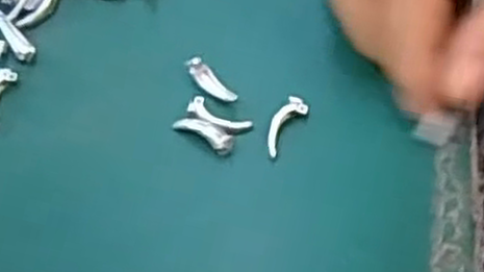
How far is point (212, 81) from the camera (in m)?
0.260
